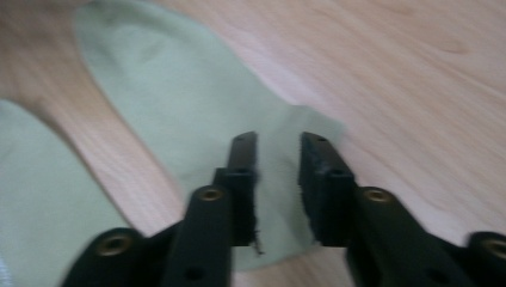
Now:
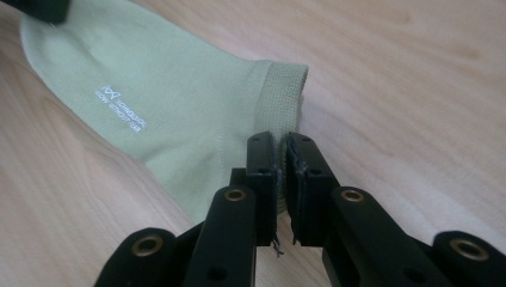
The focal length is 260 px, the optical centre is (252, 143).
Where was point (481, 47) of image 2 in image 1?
out of view
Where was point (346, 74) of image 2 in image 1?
[391, 107]
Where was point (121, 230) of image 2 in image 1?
hidden
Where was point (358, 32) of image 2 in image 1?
[406, 59]
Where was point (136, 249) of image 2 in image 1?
on the gripper
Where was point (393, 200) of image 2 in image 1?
hidden
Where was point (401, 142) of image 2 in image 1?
[451, 193]
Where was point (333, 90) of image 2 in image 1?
[376, 124]
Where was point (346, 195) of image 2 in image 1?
on the gripper
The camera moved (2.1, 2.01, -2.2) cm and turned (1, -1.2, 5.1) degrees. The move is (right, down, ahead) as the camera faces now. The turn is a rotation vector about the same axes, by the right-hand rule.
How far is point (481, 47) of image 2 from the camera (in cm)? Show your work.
Match in image 1: out of view, so can't triangulate
Depth by eye ≈ 17.5 cm
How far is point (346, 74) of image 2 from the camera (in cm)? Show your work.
Match in image 1: (391, 107)
Lens distortion: small
Corrected for the turn = (391, 107) rotated by (-1, 1.2, -5.1) degrees = (394, 99)
Parallax in x = 394 − 346 = 48 px
Pixels from centre = 394 − 252 = 142 px
Depth = (focal length × move right − pixels from centre × move ahead) / parallax = (260 × 2.1 − 142 × (-2.2)) / 48 = (546 − (-312.4)) / 48 = 858.4 / 48 = 17.9 cm
